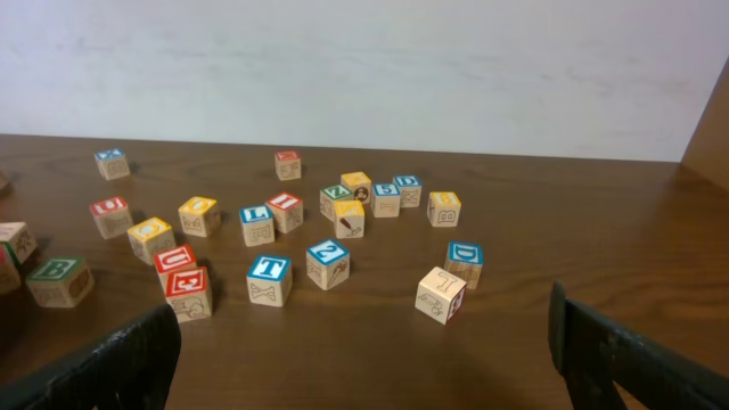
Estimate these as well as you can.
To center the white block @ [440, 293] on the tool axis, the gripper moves 0.063 m right and 0.120 m down.
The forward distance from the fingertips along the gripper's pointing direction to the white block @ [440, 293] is 0.172 m.
